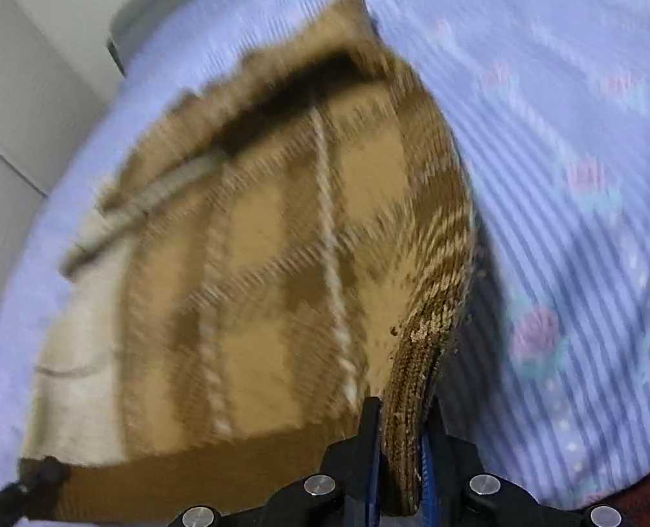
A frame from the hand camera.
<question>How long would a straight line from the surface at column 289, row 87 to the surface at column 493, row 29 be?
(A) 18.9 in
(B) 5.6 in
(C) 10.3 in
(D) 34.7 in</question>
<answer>B</answer>
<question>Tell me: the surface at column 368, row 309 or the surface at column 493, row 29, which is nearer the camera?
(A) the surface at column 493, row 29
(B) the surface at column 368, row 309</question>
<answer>B</answer>
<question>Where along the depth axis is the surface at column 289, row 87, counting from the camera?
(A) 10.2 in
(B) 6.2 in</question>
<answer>A</answer>
